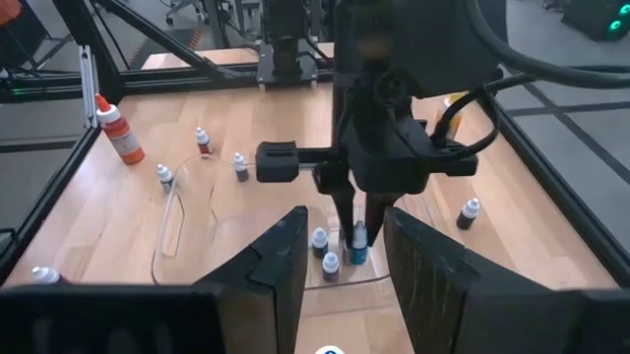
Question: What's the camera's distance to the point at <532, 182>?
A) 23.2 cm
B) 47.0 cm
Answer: B)

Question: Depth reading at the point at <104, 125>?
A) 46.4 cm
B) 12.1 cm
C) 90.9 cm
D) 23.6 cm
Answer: A)

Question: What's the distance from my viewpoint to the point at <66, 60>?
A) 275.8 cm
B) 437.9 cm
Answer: A)

